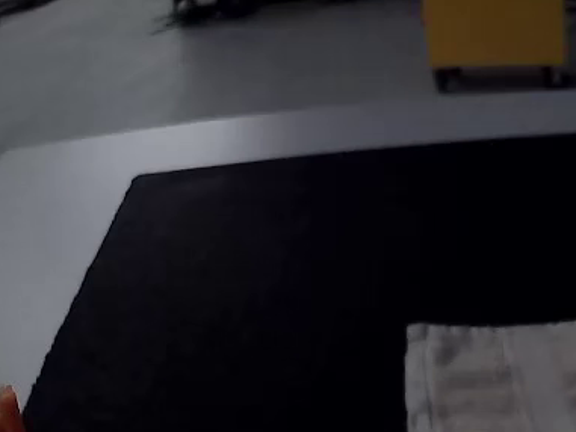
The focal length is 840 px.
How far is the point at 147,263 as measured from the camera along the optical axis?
68.5 centimetres

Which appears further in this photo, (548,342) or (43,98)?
(43,98)

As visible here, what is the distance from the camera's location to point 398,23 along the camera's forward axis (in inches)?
223.30

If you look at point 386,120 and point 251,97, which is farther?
point 251,97

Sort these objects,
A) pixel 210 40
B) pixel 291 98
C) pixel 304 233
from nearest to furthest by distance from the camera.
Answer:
pixel 304 233
pixel 291 98
pixel 210 40

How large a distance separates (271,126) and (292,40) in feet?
15.072

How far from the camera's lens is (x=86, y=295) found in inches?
25.26

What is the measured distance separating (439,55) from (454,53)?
7.3cm

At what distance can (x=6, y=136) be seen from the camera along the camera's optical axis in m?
4.274

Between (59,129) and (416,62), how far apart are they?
1982mm

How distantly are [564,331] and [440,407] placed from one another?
4.43 inches

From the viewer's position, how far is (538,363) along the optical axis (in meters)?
0.479

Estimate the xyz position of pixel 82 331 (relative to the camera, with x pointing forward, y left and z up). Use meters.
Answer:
(0.589, 0.151, -0.082)

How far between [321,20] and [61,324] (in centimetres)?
564.8

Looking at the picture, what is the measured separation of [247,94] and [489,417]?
393.8 cm

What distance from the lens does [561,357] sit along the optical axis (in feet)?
1.583

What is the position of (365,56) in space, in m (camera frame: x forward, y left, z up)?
(4.767, -0.438, 0.932)

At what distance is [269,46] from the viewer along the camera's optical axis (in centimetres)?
537.4

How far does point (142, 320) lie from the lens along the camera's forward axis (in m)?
0.592

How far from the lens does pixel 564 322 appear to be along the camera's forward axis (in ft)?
1.700

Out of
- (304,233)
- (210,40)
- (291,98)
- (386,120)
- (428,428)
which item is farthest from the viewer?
(210,40)

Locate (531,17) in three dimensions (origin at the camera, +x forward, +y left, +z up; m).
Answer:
(3.718, -1.135, 0.960)

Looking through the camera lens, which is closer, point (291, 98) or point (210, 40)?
point (291, 98)
